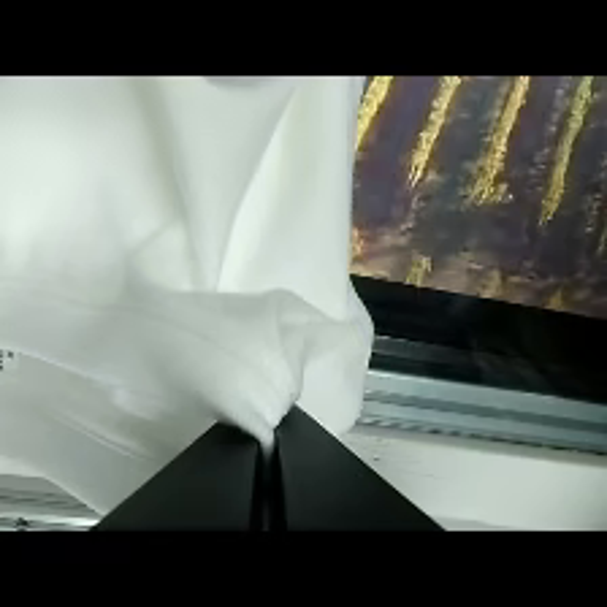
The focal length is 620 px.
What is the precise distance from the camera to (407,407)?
1.348 feet

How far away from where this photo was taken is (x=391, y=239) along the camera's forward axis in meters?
0.353

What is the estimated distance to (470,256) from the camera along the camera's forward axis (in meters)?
0.361

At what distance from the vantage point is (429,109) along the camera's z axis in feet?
1.062

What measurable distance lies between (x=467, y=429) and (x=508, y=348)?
6.4cm

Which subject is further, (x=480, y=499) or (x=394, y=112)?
(x=480, y=499)

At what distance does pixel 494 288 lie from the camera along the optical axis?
37.1 cm

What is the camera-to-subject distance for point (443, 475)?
1.432 feet

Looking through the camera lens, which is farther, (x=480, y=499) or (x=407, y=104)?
(x=480, y=499)

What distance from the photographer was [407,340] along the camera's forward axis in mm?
388

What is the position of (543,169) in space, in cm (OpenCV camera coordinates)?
(15.4, -9.2, 34.2)

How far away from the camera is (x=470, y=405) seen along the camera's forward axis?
41.5 cm

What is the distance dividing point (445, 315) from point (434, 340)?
0.017 metres

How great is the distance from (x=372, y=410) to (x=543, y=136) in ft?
0.623

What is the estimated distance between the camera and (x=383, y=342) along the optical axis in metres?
0.386

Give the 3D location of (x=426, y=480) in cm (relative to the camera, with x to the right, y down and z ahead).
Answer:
(11.5, 10.2, 43.7)

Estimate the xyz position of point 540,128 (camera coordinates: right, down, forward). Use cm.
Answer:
(14.8, -11.1, 33.3)

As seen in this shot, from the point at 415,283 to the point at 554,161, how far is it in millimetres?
98

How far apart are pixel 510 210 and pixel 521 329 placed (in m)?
0.081

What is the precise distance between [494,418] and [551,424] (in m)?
0.041
